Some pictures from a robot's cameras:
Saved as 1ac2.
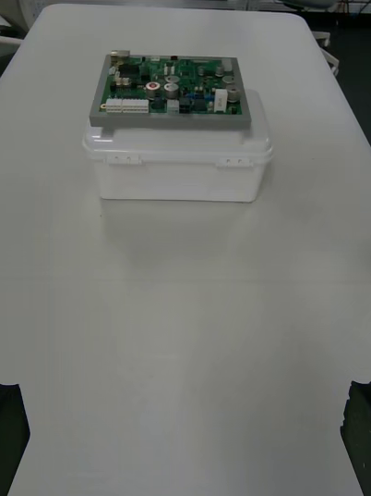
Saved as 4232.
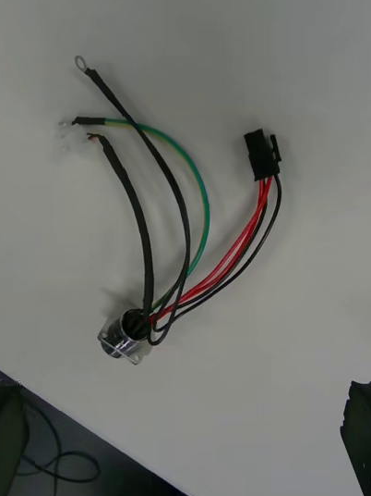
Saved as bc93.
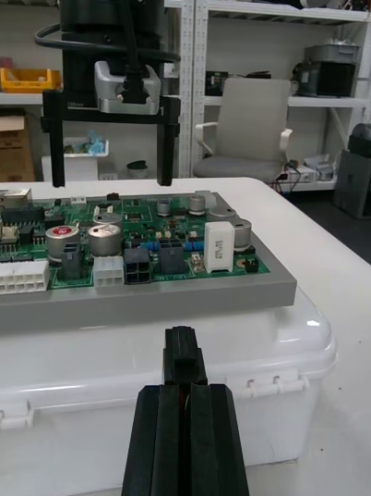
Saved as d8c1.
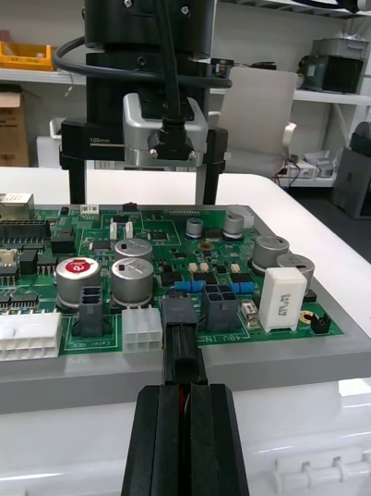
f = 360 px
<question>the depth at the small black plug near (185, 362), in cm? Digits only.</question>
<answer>11.4</answer>
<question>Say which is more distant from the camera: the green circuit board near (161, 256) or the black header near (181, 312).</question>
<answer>green circuit board</answer>
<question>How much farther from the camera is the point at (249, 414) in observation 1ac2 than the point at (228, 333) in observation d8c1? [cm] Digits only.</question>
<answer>22.3</answer>
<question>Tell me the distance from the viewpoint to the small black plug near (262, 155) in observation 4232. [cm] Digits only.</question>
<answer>18.0</answer>
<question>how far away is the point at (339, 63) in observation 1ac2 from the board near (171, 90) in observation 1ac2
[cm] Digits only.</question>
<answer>238.2</answer>
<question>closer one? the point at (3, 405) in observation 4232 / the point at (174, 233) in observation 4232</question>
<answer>point at (3, 405) in observation 4232</answer>
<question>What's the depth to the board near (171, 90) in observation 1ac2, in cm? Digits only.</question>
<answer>44.2</answer>
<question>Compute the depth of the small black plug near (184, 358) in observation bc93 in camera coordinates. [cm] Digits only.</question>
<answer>11.4</answer>
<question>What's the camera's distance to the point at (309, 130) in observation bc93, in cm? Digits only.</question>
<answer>317.8</answer>
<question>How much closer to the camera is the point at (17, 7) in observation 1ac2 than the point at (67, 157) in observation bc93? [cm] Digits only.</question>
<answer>124.3</answer>
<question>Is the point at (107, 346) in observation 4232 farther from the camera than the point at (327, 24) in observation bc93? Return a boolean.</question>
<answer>false</answer>
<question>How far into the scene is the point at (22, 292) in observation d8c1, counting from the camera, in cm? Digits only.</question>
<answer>16.7</answer>
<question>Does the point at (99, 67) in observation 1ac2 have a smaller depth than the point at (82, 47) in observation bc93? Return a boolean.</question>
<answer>false</answer>
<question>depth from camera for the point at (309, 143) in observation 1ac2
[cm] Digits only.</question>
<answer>65.6</answer>
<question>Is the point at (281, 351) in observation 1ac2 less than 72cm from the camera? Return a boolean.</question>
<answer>true</answer>
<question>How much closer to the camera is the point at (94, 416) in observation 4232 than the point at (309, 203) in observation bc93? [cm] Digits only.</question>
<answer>274.9</answer>
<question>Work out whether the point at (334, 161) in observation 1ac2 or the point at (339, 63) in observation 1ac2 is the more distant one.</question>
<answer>point at (339, 63) in observation 1ac2</answer>
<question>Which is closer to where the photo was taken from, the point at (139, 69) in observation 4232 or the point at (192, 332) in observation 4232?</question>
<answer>point at (139, 69) in observation 4232</answer>
